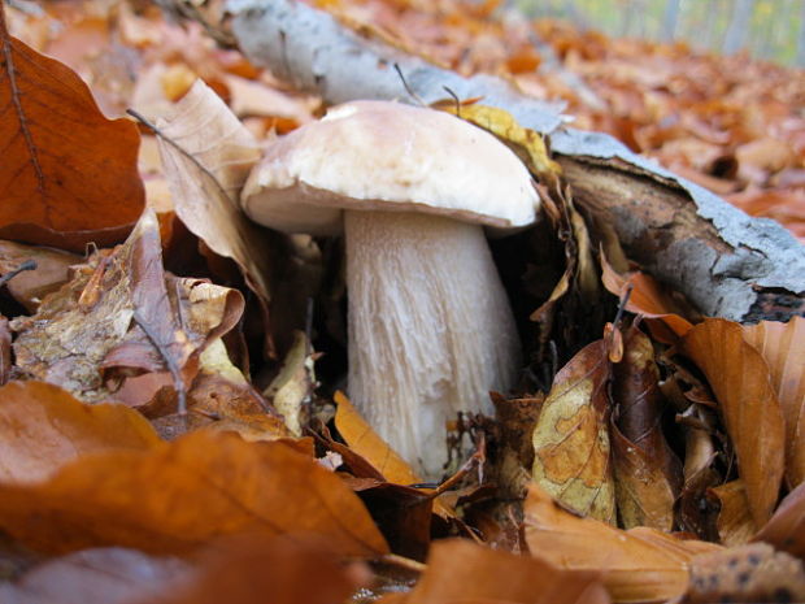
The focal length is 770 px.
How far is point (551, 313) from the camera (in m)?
0.222
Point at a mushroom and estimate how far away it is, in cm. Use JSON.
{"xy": [408, 257], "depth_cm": 22.4}
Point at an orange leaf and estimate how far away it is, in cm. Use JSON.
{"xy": [744, 407], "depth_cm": 16.6}
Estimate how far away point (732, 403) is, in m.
0.170
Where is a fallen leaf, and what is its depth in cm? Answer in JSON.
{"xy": [214, 192], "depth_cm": 22.2}
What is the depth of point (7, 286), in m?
0.189
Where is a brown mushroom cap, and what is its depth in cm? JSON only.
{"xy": [388, 172], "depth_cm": 18.7}
